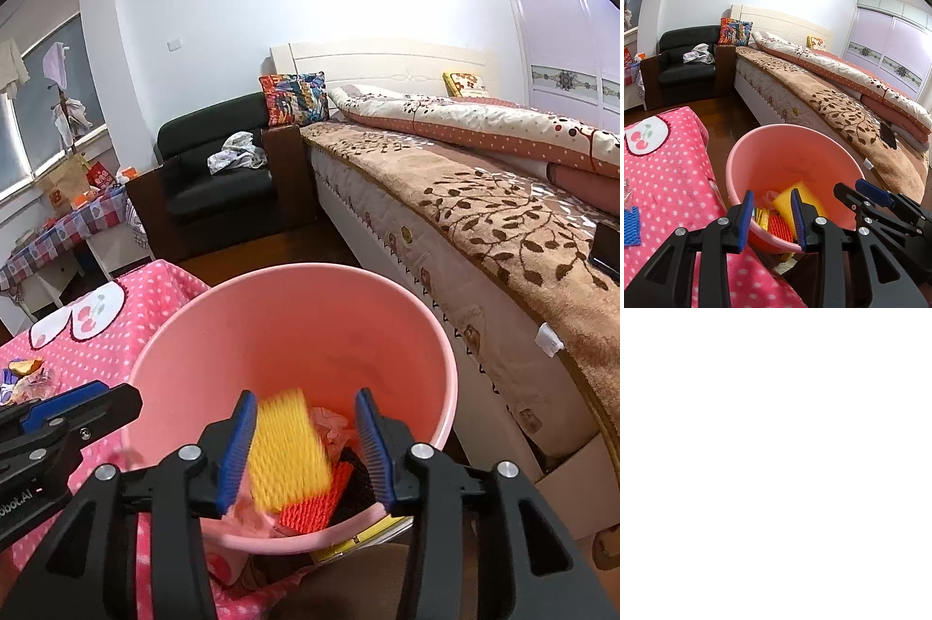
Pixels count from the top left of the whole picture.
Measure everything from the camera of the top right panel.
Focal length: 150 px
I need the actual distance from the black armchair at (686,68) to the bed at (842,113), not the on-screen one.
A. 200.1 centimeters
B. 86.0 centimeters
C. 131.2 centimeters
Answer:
C
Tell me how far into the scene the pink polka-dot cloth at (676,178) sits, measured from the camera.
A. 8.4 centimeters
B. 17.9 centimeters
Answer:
B
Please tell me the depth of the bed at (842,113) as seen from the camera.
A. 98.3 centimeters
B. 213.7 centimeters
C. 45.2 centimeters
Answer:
C
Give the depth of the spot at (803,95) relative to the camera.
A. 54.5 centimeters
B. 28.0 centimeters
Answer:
A
